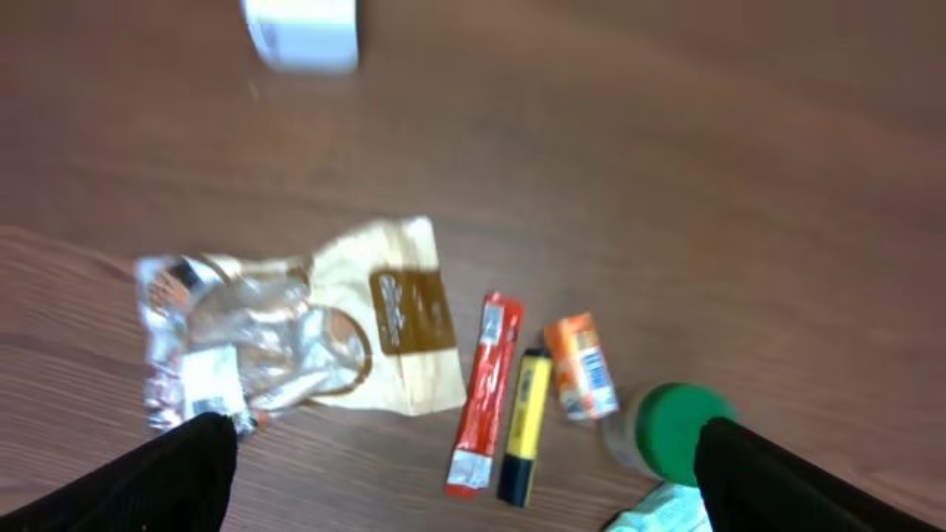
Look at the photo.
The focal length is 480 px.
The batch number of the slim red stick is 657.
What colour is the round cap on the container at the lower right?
Green
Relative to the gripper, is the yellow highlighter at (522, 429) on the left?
no
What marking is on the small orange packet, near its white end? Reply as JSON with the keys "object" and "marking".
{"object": "small orange packet", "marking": "barcode"}
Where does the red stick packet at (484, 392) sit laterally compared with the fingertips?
right: 1.0 centimeters
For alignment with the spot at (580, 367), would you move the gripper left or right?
right
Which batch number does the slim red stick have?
657
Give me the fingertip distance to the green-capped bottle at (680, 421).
27.0 centimeters
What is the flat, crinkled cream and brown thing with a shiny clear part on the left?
A packet or wrapper
